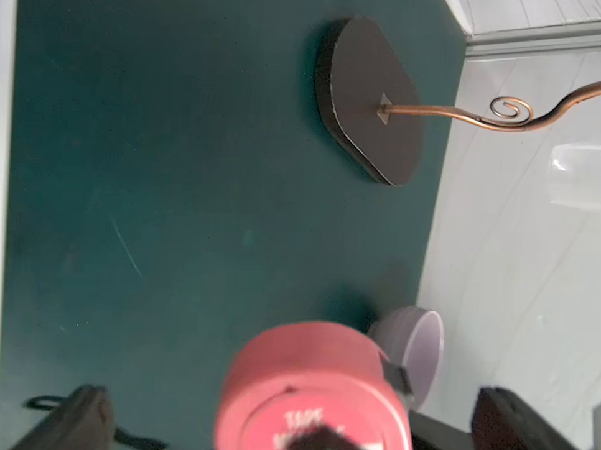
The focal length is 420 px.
Lateral offset, tool tip to the pink tape measure at pixel column 307, row 381? Tell me briefly. 0.003 m right, approximately.
What's the z-distance of the pink tape measure at pixel column 307, row 381 from the camera? Tell me briefly. Somewhere near 0.111 m.
